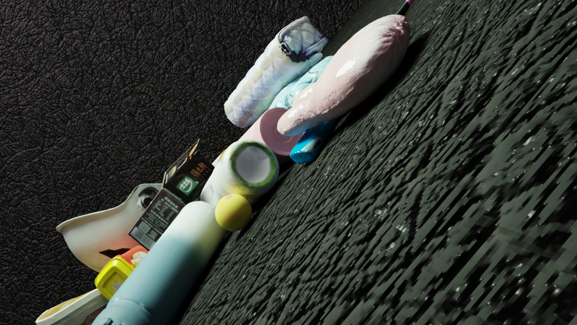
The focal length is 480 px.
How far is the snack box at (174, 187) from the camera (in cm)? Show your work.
Endpoints: (205, 158), (132, 238)
Physical span ≈ 15.0 cm
Span in pixels = √((205 - 132)² + (238 - 158)²) = 108 px
Depth = focal length · physical span / span in pixels = 480 · 15.0 / 108 = 66.7 cm
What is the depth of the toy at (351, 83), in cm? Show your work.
Endpoints: (282, 135), (406, 19)
Physical span ≈ 17.0 cm
Span in pixels = √((406 - 282)² + (135 - 19)²) = 170 px
Depth = focal length · physical span / span in pixels = 480 · 17.0 / 170 = 48.0 cm
